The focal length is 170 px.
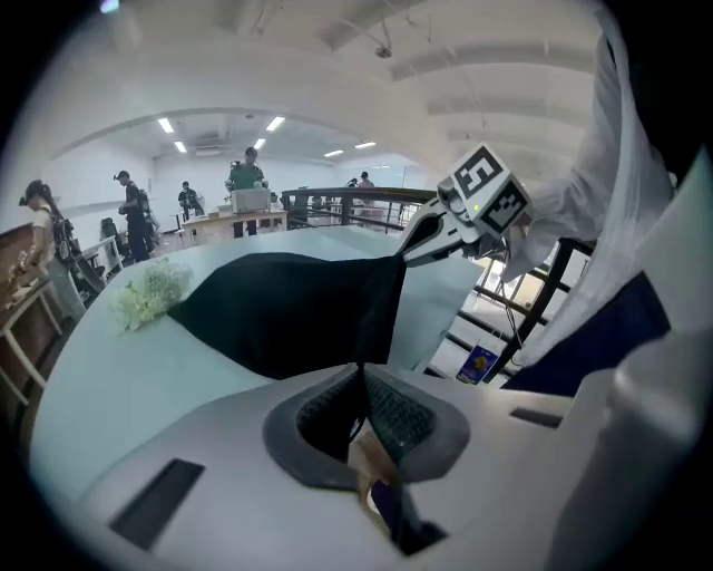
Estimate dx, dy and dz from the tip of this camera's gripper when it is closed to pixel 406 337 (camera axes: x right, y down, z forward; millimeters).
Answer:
(60, 22, 117)

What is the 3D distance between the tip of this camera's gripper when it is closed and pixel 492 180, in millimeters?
204

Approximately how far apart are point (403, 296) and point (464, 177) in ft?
0.747

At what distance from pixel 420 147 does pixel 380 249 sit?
15.238 feet

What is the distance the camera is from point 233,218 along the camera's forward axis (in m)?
1.486

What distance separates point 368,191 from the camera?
106.7cm

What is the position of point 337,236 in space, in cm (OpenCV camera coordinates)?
(-9.3, -21.1, 73.6)

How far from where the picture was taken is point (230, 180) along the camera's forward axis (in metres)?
1.691

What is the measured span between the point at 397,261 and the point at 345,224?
1.240 m

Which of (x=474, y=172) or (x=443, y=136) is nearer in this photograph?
(x=474, y=172)

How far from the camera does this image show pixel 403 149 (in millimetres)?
3242

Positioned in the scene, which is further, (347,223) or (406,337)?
(347,223)

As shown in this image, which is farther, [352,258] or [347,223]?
[347,223]

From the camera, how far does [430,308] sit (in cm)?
29.6

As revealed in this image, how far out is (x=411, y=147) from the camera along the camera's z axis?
331.0 centimetres

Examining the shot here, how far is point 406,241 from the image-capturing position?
0.251 meters

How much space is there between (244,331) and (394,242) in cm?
68.4

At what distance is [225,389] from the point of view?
0.420ft

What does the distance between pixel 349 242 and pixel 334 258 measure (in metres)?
0.196

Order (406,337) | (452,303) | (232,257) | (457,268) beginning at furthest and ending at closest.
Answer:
1. (457,268)
2. (232,257)
3. (452,303)
4. (406,337)

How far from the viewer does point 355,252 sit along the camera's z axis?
55.4cm

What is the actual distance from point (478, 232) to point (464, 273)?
366mm

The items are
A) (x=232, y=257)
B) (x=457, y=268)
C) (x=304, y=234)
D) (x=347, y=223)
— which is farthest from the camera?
(x=347, y=223)

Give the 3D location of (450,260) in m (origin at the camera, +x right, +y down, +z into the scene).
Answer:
(0.354, -0.090, 0.590)

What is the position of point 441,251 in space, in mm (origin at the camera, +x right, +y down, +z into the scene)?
(114, -44, 212)

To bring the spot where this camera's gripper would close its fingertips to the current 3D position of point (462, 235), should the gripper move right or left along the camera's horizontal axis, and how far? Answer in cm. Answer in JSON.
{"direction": "right", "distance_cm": 12.2}
